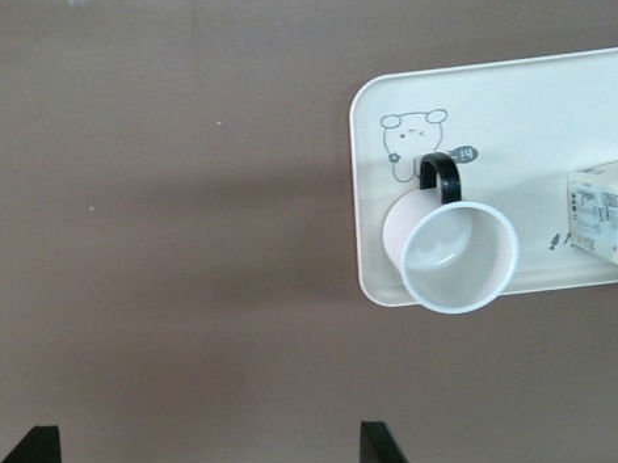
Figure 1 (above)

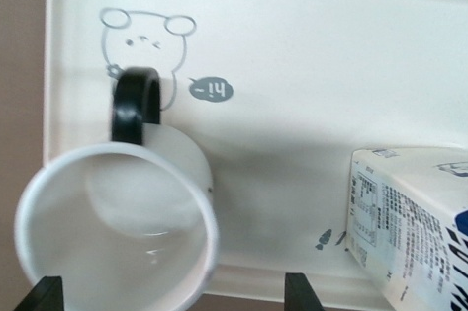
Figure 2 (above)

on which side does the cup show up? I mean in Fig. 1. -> right
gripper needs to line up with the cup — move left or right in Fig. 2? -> left
